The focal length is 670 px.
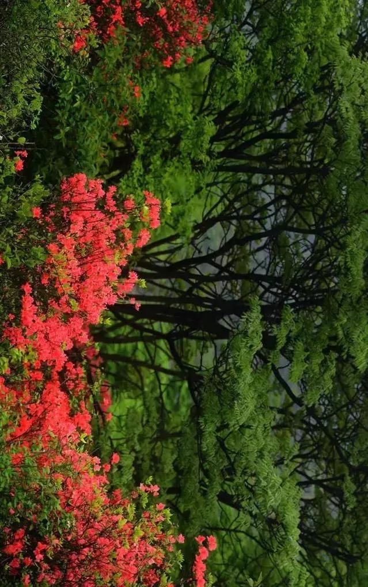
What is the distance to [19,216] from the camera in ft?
21.4

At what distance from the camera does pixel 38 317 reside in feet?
22.6

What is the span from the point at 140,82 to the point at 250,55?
148 inches

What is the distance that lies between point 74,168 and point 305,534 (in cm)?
664

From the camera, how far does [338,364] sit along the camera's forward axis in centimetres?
966

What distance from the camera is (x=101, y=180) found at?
293 inches

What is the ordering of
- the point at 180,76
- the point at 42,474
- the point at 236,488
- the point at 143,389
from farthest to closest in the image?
the point at 143,389 > the point at 180,76 > the point at 236,488 > the point at 42,474

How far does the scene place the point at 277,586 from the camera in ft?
33.3

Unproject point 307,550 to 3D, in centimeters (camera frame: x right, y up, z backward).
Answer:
(192, -401, -1038)

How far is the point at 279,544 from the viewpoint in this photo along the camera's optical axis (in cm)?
850

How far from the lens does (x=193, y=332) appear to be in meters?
11.8

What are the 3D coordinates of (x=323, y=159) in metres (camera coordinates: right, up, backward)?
(1.94, 1.86, -9.26)

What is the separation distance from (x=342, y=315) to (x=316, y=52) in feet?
13.3

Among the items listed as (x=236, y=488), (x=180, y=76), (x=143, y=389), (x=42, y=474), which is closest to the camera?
(x=42, y=474)

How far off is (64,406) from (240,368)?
2176 mm

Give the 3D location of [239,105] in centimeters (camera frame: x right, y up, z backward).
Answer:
(91, 306, -1084)

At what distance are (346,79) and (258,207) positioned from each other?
3.10 meters

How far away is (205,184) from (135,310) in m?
2.48

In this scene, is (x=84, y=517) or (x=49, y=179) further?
(x=49, y=179)

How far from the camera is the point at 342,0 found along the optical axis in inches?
358

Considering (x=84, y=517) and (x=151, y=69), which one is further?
(x=151, y=69)

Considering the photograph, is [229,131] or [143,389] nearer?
[229,131]

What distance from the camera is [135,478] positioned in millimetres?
10961
